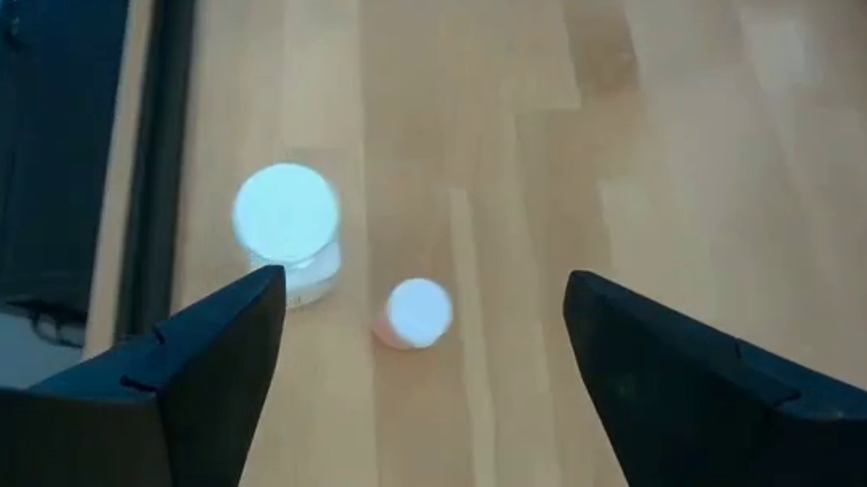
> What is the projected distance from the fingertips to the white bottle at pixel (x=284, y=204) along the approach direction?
~8.6 cm
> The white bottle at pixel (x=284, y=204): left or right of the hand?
Left
